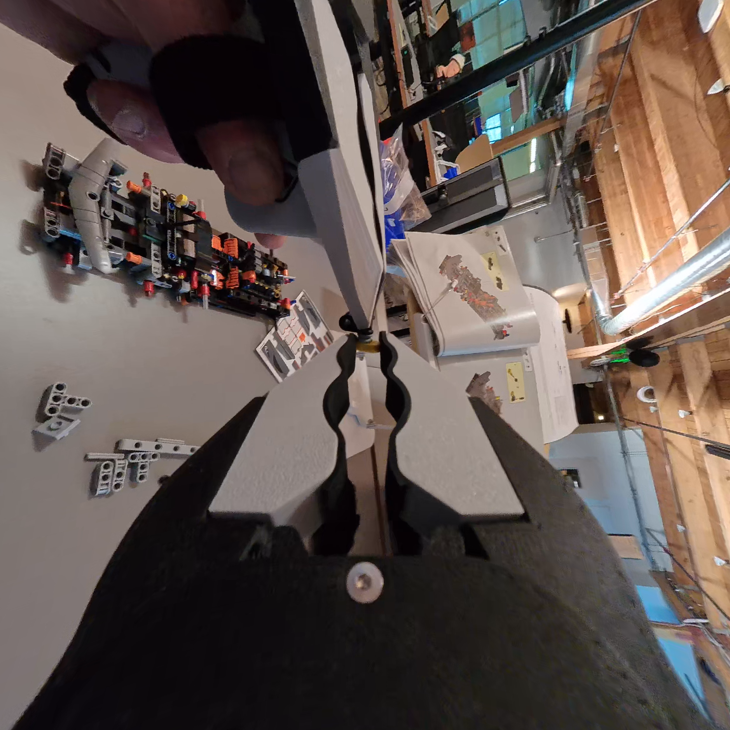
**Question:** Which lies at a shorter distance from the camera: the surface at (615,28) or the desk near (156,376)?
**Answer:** the desk near (156,376)

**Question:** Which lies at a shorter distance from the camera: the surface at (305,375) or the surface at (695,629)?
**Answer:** the surface at (305,375)

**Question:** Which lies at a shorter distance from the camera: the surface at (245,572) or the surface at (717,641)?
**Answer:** the surface at (245,572)

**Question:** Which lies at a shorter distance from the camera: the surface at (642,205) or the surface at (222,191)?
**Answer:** the surface at (222,191)

